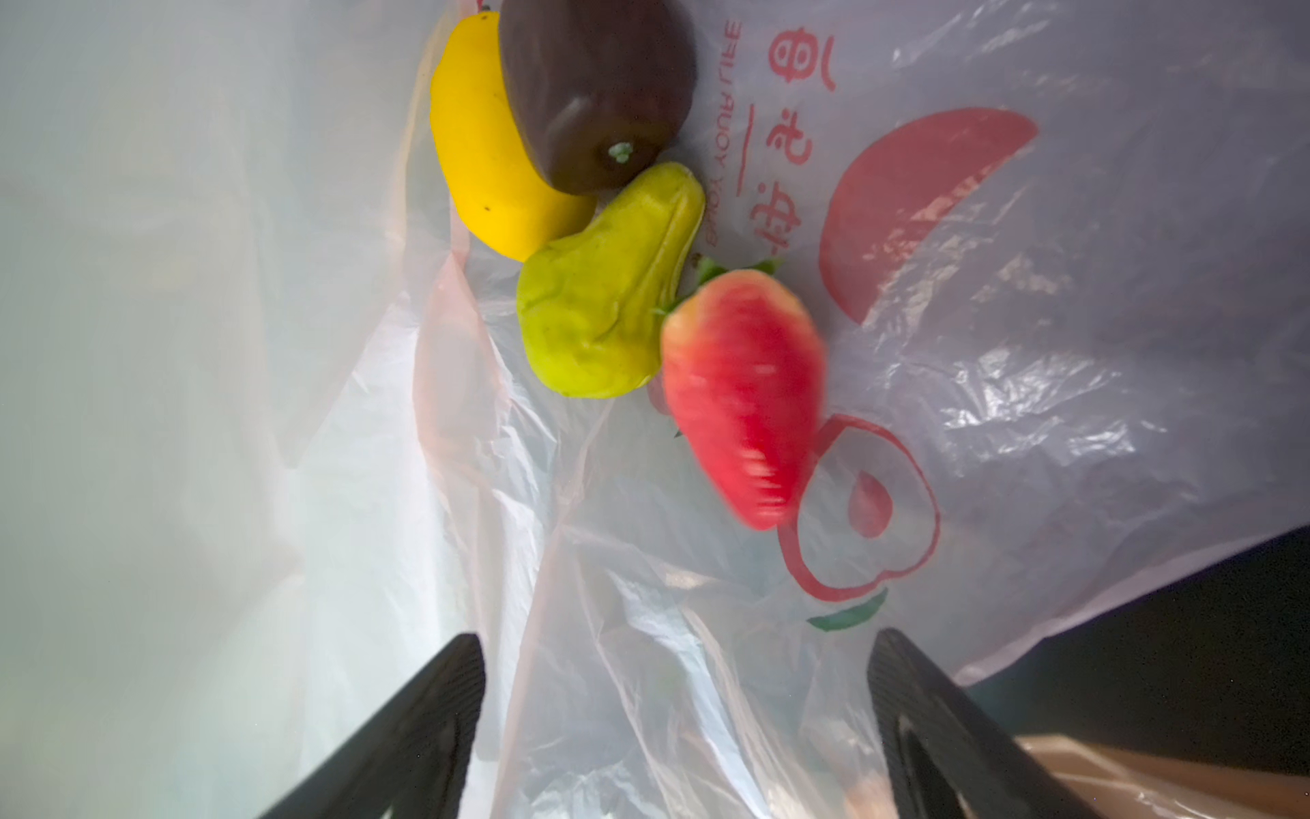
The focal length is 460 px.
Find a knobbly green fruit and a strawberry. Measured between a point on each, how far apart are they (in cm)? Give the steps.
Knobbly green fruit: pixel (598, 282), depth ≈ 16.3 cm
Strawberry: pixel (744, 353), depth ≈ 12.8 cm
Gap across the image ≈ 5.3 cm
Depth gap = 16.3 - 12.8 = 3.5 cm
Straight-line distance = sqrt(gap across the image^2 + depth gap^2) = sqrt(5.3^2 + 3.5^2) = 6.4 cm
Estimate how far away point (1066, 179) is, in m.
0.098
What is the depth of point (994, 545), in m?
0.132
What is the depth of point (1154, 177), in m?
0.089
